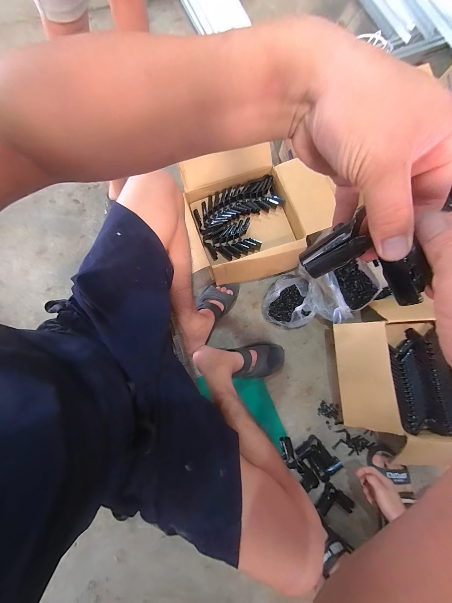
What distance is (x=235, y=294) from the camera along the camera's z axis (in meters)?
0.785

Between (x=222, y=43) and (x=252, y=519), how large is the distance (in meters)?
0.542

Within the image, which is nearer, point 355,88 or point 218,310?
point 355,88

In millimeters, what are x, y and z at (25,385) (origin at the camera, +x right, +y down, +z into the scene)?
(-197, 83, 220)

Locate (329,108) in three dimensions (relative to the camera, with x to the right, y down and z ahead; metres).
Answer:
(0.062, -0.116, 0.135)

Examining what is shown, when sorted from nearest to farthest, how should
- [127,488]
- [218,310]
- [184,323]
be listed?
1. [127,488]
2. [184,323]
3. [218,310]

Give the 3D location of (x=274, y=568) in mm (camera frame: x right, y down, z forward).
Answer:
(71, 387, 326)

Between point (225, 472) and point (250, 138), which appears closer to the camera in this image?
point (250, 138)

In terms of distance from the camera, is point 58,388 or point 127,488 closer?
point 58,388

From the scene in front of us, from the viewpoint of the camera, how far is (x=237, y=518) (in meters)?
0.337

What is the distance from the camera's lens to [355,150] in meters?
0.136

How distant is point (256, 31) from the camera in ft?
0.445

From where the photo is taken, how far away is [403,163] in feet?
0.432

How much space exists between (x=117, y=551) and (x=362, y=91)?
1118mm

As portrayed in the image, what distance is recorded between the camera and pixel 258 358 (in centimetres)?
72.5

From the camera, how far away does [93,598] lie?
65.5 cm

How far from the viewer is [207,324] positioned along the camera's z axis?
0.661 metres

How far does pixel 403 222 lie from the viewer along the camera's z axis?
0.488ft

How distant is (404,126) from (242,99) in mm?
103

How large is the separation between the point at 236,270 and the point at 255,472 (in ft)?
1.658

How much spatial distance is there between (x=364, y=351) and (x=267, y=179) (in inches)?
24.70

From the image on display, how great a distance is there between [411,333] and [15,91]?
0.937m

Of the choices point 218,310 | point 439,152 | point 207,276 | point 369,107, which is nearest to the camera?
point 369,107
